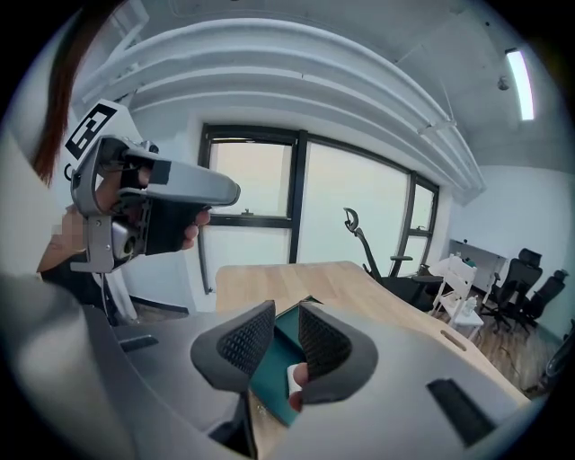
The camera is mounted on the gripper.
Input: is point 201,305 closer than 270 cm to the camera
Output: yes
Input: How far into the scene is point 352,212, counting from the camera? (Unit: centimetres) Answer in a sentence.
Output: I'd estimate 99 cm.
Input: So is point 321,178 further from the camera than 58 cm, would you say?
Output: yes
